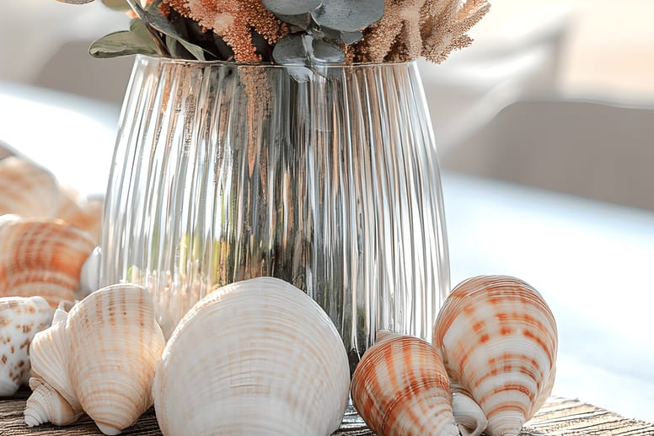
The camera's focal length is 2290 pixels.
Q: Report the depth value at the orange striped seashell at (x=499, y=348). Answer in mm.
A: 1006
Q: Say the depth of the small white shell at (x=252, y=376). Answer in mm.
A: 950
